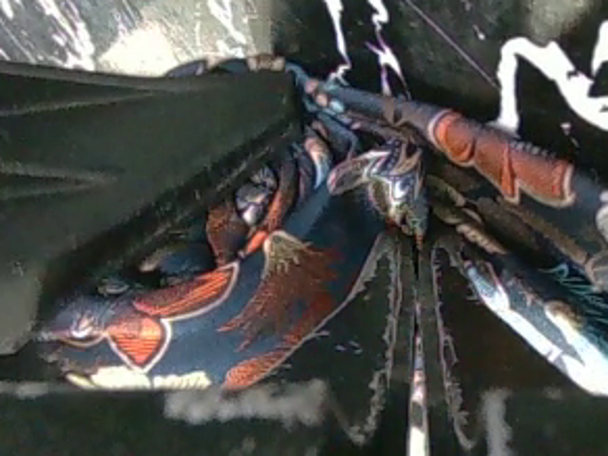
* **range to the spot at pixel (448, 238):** 135 millimeters
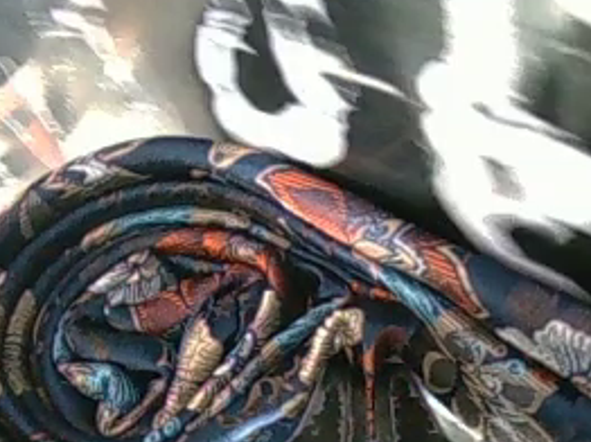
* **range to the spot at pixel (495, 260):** 110 millimeters
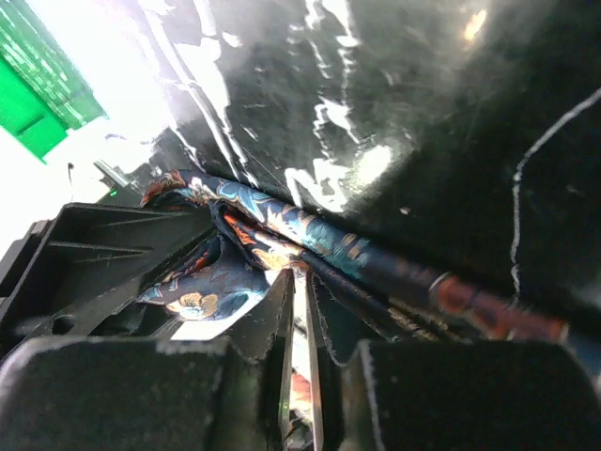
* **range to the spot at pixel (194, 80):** 101 millimeters
